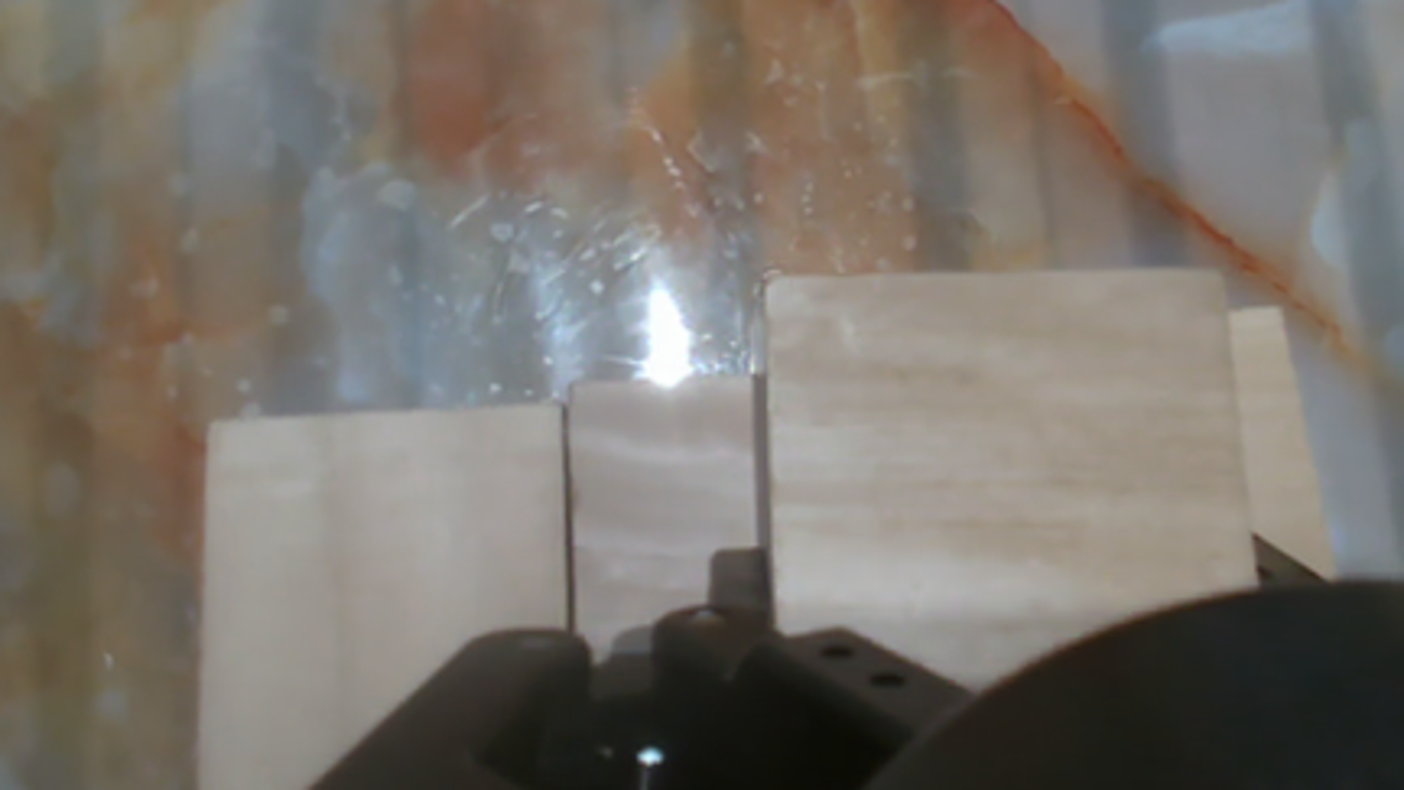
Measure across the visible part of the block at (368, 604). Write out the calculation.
Physical size ≈ 5.8 cm
Edges: (202, 611), (566, 597)
Size in the image = √((566 − 202)² + (611 − 597)²) = 364 px
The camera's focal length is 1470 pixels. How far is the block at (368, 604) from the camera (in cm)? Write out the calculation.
Depth = focal length × physical size / size in the image = 1470 × 5.8 / 364 = 23.4 cm
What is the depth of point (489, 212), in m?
0.309
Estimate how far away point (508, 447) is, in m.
0.242
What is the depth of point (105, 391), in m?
0.299
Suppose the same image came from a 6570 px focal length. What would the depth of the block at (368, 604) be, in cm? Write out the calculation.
Depth = focal length × physical size / size in the image = 6570 × 5.8 / 364 = 104.7 cm
